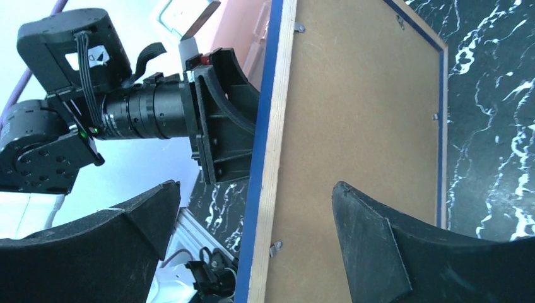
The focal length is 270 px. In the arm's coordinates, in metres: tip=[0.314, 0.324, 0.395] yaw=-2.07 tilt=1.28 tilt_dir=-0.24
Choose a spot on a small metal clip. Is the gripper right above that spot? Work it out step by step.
Small metal clip: at (276, 247)
Spot straight below the gripper: (422, 219)
Offset right in the image ~ -0.023 m
Offset up in the image ~ -0.032 m
Image right, in the arm's axes = (cos(yaw), sin(yaw)) = (cos(-2.07), sin(-2.07)) = (-0.479, -0.878)
Image up, in the arm's axes = (-sin(yaw), cos(yaw)) = (0.878, -0.479)
Move = offset right * image right + offset up * image up = -0.023 * (-0.479, -0.878) + (-0.032) * (0.878, -0.479) = (-0.017, 0.036) m
New position = tip + move = (0.314, 0.324) + (-0.017, 0.036) = (0.297, 0.360) m
Length of the move = sqrt((-0.017)**2 + 0.036**2) = 0.040 m
Lined up (within 0.02 m)? 0.040 >= 0.02, so no
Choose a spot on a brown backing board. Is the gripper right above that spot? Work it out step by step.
Brown backing board: at (361, 103)
Spot straight below the gripper: (422, 219)
Offset right in the image ~ 0.015 m, ignoring height (the point only appears left of the landing spot because of the viewpoint)
Offset up in the image ~ 0.100 m
Image right, in the arm's axes = (cos(yaw), sin(yaw)) = (cos(-2.07), sin(-2.07)) = (-0.479, -0.878)
Image up, in the arm's axes = (-sin(yaw), cos(yaw)) = (0.878, -0.479)
Move = offset right * image right + offset up * image up = 0.015 * (-0.479, -0.878) + 0.100 * (0.878, -0.479) = (0.081, -0.061) m
New position = tip + move = (0.314, 0.324) + (0.081, -0.061) = (0.395, 0.263) m
Length of the move = sqrt(0.081**2 + (-0.061)**2) = 0.101 m
Lined up (within 0.02 m)? 0.101 >= 0.02, so no
